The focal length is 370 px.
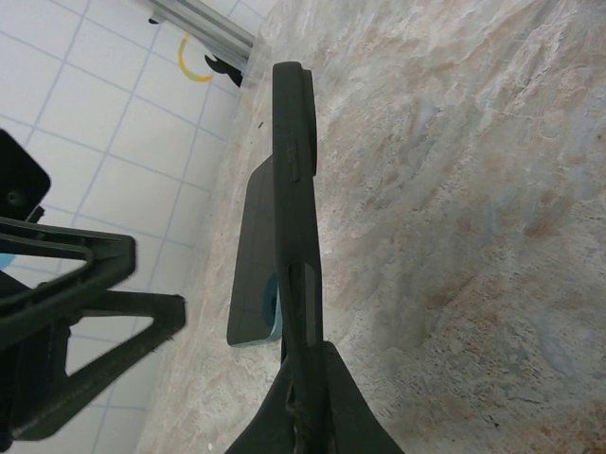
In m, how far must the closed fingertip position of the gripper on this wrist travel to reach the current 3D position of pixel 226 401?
0.188

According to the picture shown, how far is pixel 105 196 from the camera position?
0.457 m

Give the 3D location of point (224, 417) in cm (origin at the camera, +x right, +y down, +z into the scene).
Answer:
(-5.5, 12.8, 24.8)

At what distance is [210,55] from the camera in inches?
22.28

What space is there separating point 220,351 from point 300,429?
0.240 metres

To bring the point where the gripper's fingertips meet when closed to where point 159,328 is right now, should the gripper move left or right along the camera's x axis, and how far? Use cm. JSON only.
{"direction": "left", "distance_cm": 6.6}

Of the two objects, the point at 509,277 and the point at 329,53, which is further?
the point at 329,53

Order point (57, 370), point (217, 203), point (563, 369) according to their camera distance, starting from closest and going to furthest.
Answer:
1. point (563, 369)
2. point (57, 370)
3. point (217, 203)

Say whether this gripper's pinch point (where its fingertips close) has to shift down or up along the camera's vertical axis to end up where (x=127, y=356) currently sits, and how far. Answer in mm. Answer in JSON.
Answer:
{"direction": "down", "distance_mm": 20}

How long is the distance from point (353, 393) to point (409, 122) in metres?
0.155

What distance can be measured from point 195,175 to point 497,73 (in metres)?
0.443

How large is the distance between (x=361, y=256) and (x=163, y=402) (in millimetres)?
284

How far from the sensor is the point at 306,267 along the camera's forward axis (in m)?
0.081

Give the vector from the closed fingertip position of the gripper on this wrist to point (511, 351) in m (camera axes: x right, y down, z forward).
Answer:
(0.061, 0.004, 0.019)

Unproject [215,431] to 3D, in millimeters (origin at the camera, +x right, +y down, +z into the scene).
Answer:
(-63, 141, 253)

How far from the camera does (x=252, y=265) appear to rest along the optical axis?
0.277 meters

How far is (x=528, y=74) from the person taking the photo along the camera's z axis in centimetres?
14.0

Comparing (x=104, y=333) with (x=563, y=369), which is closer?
(x=563, y=369)

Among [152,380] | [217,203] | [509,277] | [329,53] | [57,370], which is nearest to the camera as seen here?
[509,277]

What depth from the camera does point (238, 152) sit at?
0.413 meters

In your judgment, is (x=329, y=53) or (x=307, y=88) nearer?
(x=307, y=88)

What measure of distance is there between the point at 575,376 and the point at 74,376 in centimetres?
17.9

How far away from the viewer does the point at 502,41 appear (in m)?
0.156

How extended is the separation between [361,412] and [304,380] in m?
0.014

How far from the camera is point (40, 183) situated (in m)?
0.192

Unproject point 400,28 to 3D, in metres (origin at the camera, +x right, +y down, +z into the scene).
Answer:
(0.057, -0.121, 0.224)

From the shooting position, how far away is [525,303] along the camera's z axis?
0.378 ft
